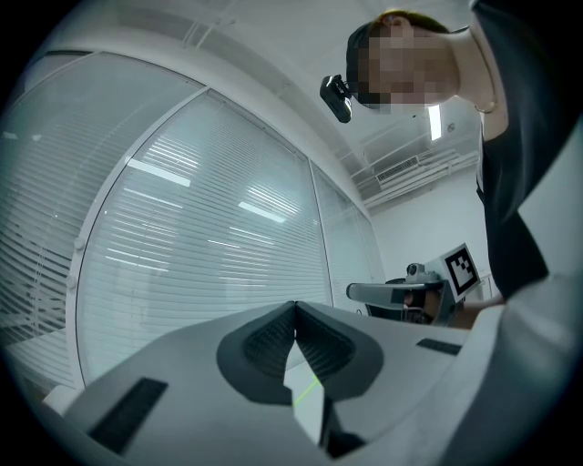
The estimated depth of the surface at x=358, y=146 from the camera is 228.1 cm.
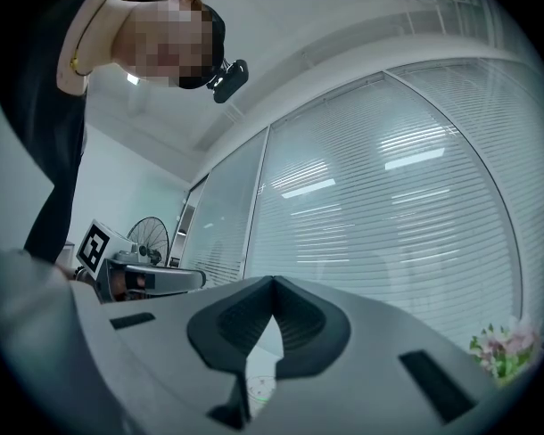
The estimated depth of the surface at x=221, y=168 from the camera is 144.5 cm.
